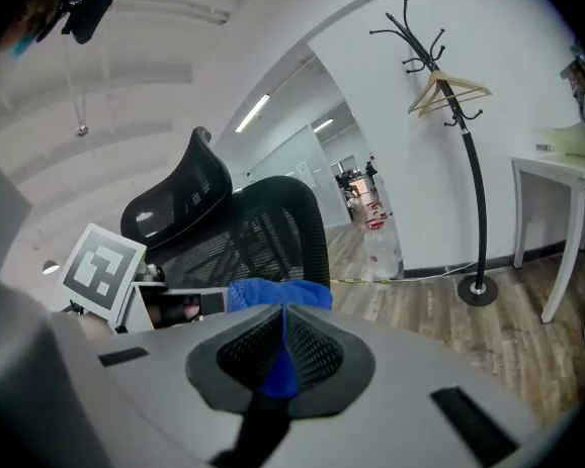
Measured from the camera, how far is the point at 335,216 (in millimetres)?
3522

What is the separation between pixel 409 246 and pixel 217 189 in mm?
1369

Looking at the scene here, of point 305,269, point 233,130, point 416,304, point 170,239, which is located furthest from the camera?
point 233,130

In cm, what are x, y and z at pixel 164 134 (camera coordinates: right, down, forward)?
(-294.6, -229.8, 249.7)

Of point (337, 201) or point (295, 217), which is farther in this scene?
point (337, 201)

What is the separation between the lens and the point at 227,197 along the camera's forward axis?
21.4 centimetres

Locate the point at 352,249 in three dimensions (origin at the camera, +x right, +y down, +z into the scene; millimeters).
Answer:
(868, 220, 2138)

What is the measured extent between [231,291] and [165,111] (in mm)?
3914

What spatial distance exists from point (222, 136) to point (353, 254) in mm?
2417

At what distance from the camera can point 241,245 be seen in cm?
24.6

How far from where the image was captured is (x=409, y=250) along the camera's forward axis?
1.085 m

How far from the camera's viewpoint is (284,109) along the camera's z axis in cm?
284.8

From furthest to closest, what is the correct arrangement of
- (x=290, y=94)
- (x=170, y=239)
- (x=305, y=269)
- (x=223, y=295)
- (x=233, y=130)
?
1. (x=290, y=94)
2. (x=233, y=130)
3. (x=170, y=239)
4. (x=305, y=269)
5. (x=223, y=295)

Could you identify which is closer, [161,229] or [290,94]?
[161,229]

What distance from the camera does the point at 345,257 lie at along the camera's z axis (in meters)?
2.029

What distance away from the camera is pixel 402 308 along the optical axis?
36.31 inches

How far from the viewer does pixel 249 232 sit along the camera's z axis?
0.786 ft

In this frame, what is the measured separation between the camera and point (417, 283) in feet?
3.418

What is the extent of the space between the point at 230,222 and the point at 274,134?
389.7 cm

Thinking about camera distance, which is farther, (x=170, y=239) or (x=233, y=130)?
(x=233, y=130)

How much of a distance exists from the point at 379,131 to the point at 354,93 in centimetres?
32.6

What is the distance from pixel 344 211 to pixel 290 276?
3.361 metres

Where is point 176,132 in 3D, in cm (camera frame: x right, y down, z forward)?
(-252.5, -222.3, 246.6)
